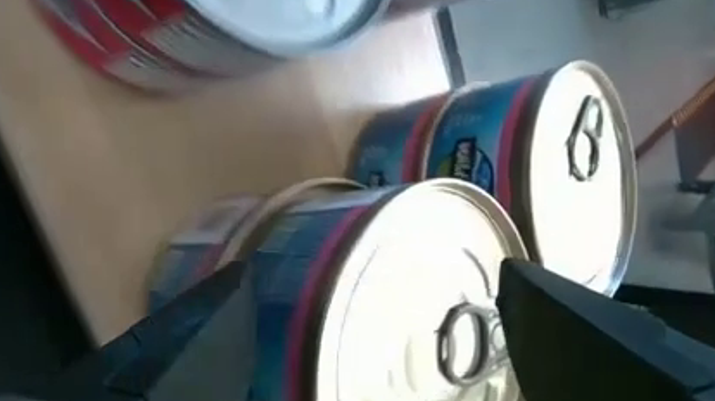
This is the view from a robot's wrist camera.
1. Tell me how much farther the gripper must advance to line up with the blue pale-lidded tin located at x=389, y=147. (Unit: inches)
4.3 inches
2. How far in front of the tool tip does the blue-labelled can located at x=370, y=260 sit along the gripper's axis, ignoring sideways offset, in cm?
0.6 centimetres
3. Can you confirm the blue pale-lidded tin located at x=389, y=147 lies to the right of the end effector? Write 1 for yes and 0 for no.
1
